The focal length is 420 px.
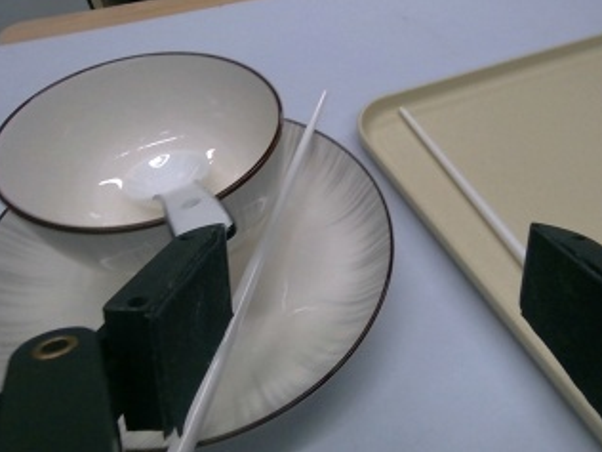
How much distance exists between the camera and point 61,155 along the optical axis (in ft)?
0.630

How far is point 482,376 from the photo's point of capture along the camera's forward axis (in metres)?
0.172

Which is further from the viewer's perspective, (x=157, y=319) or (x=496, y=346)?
(x=496, y=346)

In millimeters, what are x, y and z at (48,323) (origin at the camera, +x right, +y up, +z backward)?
(-110, -42, -189)

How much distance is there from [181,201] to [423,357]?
0.400ft

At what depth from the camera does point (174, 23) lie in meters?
0.382

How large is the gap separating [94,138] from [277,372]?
0.139 m

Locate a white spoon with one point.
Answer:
(178,199)

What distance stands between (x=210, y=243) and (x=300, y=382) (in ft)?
0.292

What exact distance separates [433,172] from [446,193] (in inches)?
0.73

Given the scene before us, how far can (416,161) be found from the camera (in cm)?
25.5

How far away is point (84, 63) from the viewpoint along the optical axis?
0.345 metres

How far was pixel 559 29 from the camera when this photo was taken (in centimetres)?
35.8

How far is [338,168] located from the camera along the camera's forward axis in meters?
0.224

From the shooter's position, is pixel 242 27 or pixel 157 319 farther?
pixel 242 27

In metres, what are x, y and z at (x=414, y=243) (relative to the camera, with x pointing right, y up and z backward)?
(0.061, -0.009, -0.218)

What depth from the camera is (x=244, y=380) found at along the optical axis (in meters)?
0.170

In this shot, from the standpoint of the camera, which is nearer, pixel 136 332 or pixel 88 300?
pixel 136 332
